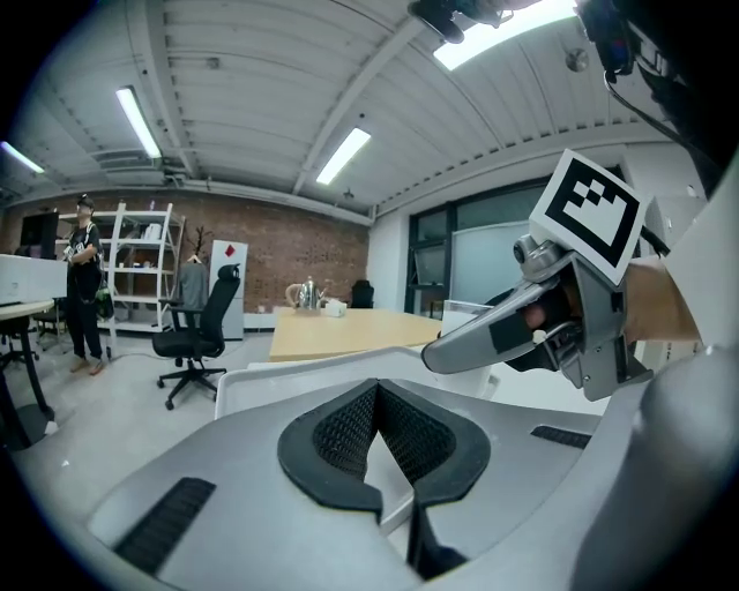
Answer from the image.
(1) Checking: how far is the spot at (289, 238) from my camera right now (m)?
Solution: 3.207 m
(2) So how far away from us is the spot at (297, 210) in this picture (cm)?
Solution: 324.3 cm
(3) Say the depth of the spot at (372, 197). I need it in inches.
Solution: 136.4 in
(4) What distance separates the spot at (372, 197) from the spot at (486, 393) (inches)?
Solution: 154.2 in
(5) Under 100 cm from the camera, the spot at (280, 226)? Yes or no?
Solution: no
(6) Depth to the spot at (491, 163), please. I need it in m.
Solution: 1.757 m
